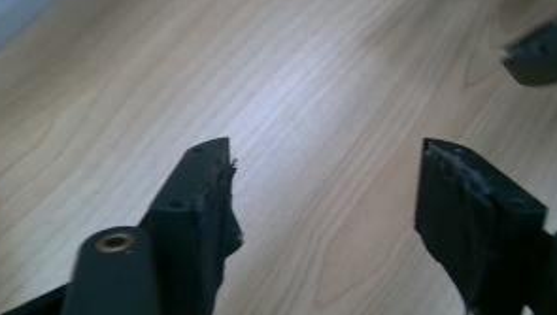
quick check: the surface at (474, 4) or the surface at (174, 281) closer to cam?
the surface at (174, 281)

What's the camera depth reading for the surface at (406, 310)? I need it in mm.
around 156 mm

If you measured straight from the surface at (74, 25) to the surface at (531, 274) with a ruler, what would you get? I need it in mm.
around 201 mm

Tell me how far into the scene the surface at (51, 53) sits, measured from the camera. I need it in mm.
around 184 mm

The surface at (531, 274) — depth? I need it in mm.
around 74 mm

Give me the range from the camera to the surface at (74, 25). I need it in mm.
around 191 mm

Distance of the surface at (199, 212) from the lens? I need it in mm.
around 74 mm

Distance of the surface at (174, 281) relative to the surface at (406, 310)? I need it in mm.
around 111 mm

